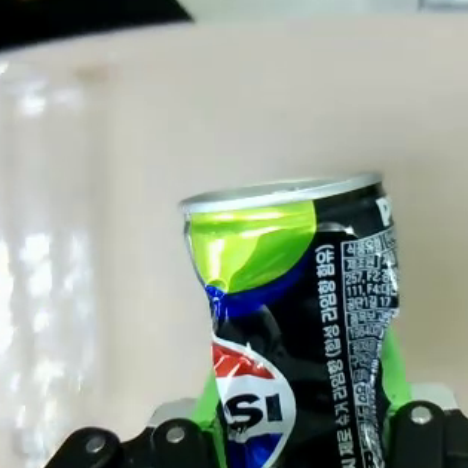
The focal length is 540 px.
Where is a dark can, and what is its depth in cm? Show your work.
Pixel: (294, 257)
Opposite edges: (214, 373), (380, 349)
Size in the image = sqrt((380 - 214)^2 + (373 - 349)^2) = 168 px
True size: about 3.6 cm
Distance = focal length * true size / size in the image = 540 * 3.6 / 168 = 11.6 cm
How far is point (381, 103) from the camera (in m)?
0.281
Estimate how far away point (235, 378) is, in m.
0.112
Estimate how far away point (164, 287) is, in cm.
30.6
